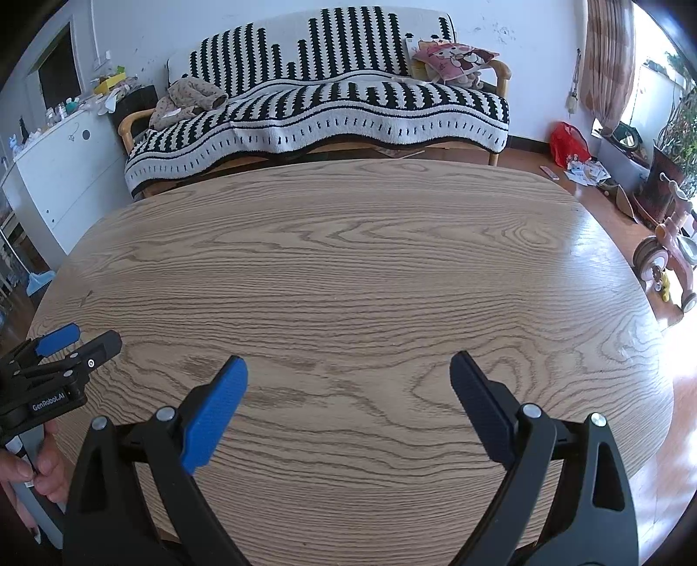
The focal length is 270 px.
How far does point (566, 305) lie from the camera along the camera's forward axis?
22.2cm

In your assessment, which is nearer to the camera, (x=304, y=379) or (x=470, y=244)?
(x=304, y=379)

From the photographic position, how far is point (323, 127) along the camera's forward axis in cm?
80.7

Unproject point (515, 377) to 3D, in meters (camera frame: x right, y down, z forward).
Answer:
(0.141, 0.077, 0.186)

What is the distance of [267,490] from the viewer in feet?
0.48

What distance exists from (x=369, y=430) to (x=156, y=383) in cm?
21.0

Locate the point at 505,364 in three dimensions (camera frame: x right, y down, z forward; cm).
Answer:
(13.4, 6.7, 19.5)

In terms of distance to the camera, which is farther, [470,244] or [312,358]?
[470,244]

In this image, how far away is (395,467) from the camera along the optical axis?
156 mm

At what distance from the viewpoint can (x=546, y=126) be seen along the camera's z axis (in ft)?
4.45

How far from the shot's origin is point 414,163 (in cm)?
41.9

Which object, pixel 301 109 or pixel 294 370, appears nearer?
pixel 294 370

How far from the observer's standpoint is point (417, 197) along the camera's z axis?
1.155ft

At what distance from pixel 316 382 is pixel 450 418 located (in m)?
0.11

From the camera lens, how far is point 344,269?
276 millimetres

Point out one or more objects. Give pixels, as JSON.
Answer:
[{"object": "red bag", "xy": [569, 144]}, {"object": "pink tricycle", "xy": [671, 257]}]

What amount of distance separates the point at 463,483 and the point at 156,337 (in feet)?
1.06

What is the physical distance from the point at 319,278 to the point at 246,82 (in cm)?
138.2
